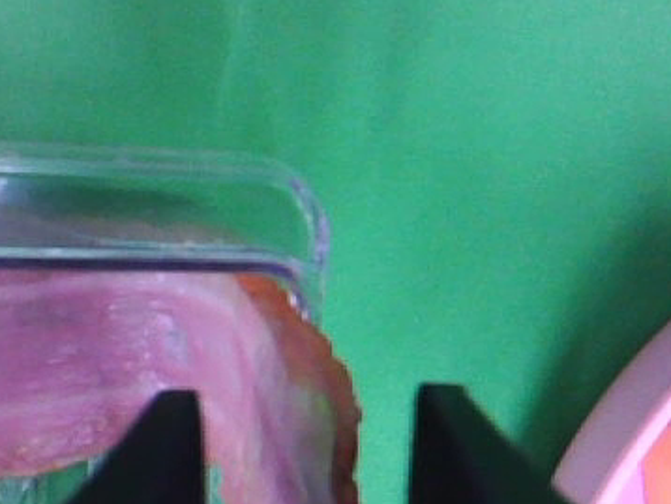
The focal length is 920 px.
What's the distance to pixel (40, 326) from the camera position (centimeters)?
It's 16.4 centimeters away.

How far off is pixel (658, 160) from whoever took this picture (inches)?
I'd say 7.8 inches.

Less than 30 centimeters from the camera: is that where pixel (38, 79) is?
yes

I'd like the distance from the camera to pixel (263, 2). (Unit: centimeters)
Looks like 16.6 centimeters.

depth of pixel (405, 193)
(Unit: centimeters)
It's roughly 18.4 centimeters from the lens.

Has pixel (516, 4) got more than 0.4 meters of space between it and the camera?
no

